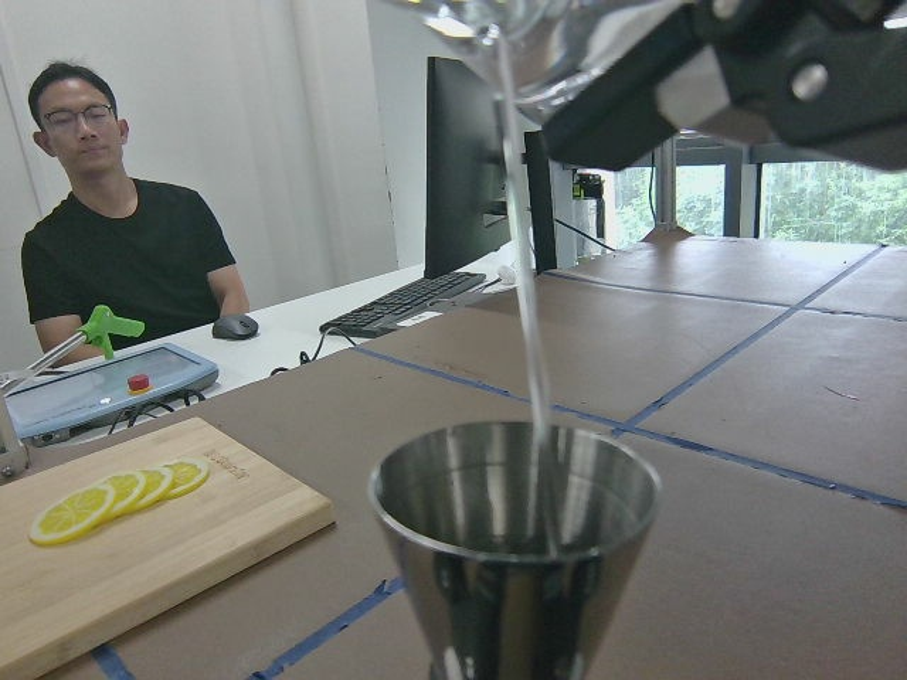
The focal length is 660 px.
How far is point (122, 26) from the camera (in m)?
2.30
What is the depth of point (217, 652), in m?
0.36
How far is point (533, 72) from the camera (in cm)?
12.1
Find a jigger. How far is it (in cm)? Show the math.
Pixel: (515, 602)
Edges: (391, 551), (638, 551)
Size in the image = 638 − 391 = 247 px
Real size ≈ 4.2 cm
Distance = focal length × real size ÷ size in the image = 660 × 4.2 ÷ 247 = 11.2 cm
